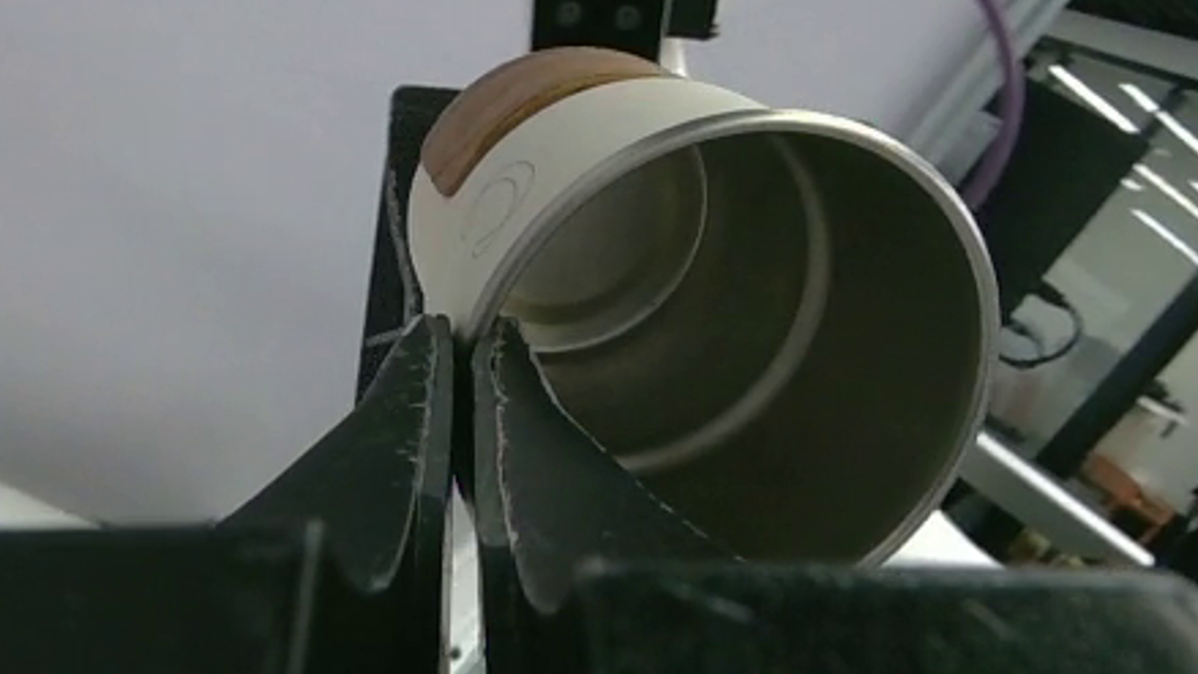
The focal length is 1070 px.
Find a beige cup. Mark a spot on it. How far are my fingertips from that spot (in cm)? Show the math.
Where the fingertips would meet: pixel (462, 343), depth: about 14.9 cm
Beige cup: pixel (749, 287), depth: about 19.6 cm
Ahead = object depth - fingertip depth = 19.6 - 14.9 = 4.7 cm
Right of the fingertips: about 5.3 cm
Down from the fingertips: about -0.4 cm
Distance = sqrt(ahead^2 + right^2 + down^2) = sqrt(4.7^2 + 5.3^2 + (-0.4)^2) = 7.1 cm
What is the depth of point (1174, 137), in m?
4.46
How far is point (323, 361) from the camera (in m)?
0.84
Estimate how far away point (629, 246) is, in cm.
20.8
